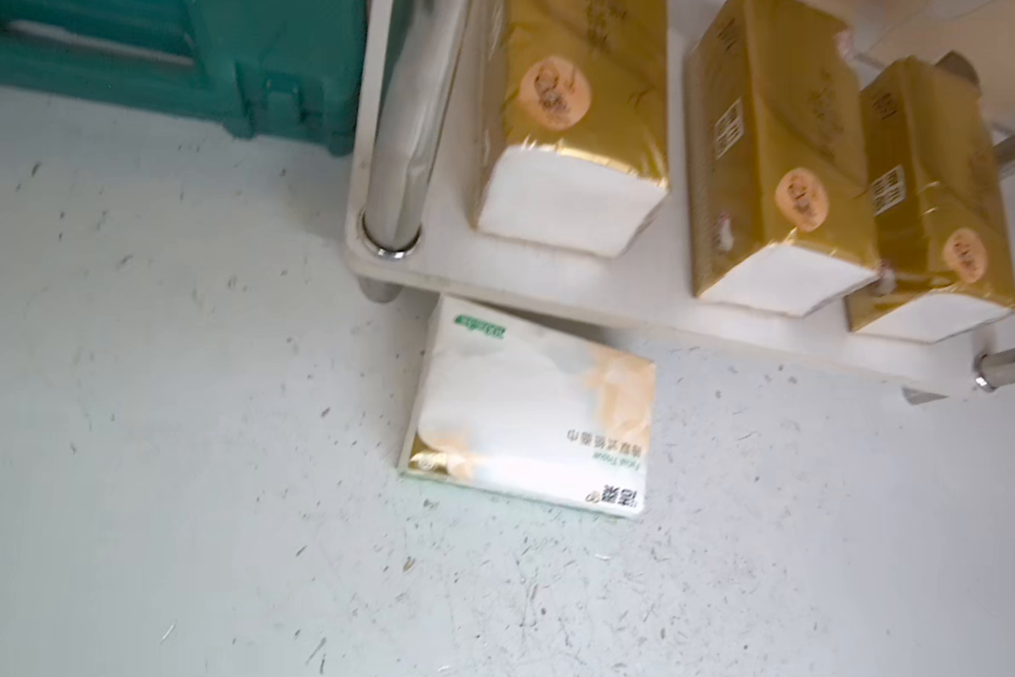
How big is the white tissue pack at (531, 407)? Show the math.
Actual span ~ 13.0 cm
Edge pixels: (420, 383), (650, 433)
Span in pixels = sqrt((650 - 420)**2 + (433 - 383)**2) = 235 px
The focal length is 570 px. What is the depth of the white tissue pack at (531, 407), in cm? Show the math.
Depth = focal length * actual span / span in pixels = 570 * 13.0 / 235 = 31.5 cm
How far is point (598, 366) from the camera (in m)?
0.323
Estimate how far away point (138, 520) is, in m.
0.271
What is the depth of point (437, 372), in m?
0.287
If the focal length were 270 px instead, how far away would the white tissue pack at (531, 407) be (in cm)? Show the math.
Depth = focal length * actual span / span in pixels = 270 * 13.0 / 235 = 14.9 cm
